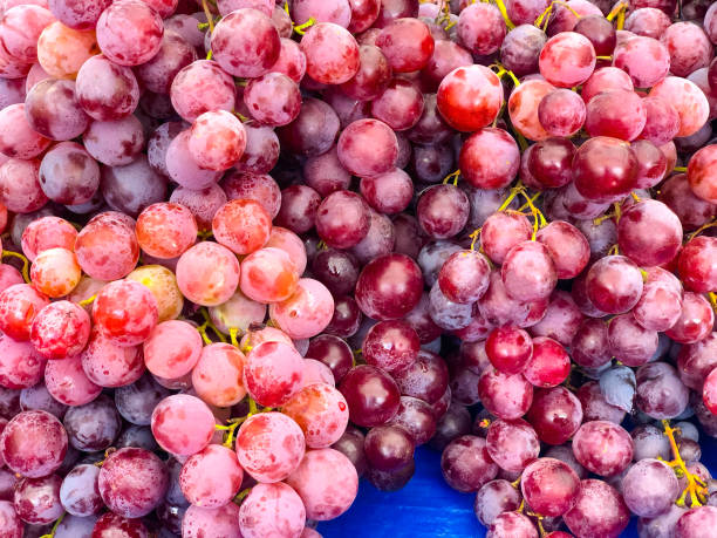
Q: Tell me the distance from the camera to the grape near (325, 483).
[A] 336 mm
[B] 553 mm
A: [A] 336 mm
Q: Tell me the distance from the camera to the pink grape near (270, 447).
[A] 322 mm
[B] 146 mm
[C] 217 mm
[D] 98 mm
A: [A] 322 mm
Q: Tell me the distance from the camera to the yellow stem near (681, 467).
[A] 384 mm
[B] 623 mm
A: [A] 384 mm
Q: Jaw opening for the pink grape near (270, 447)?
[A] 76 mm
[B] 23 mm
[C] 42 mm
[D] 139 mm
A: [B] 23 mm
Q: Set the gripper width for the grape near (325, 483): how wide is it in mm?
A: 24 mm
